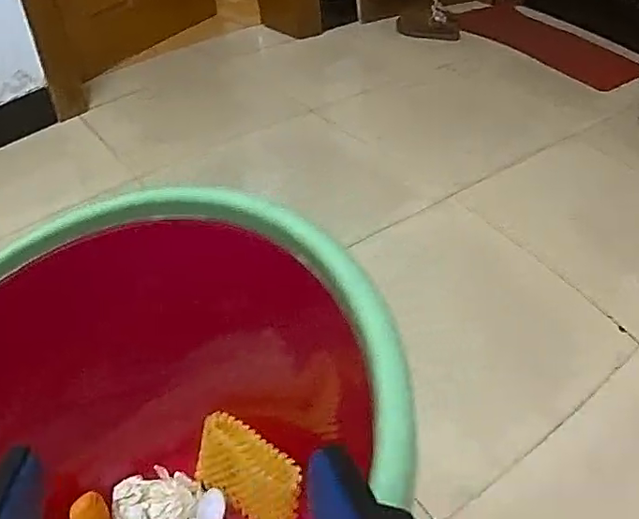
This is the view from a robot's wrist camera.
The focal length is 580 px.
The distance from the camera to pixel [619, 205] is 116.3 cm.
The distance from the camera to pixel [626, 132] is 142.0 cm.
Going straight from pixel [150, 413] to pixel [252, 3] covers 228.5 cm.
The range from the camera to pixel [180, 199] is 24.7 cm.
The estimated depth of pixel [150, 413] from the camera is 34.8 cm.
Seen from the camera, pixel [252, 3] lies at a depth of 228.9 cm.
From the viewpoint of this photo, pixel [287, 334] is 26.7 cm away.
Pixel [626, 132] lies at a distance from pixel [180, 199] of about 153.7 cm.
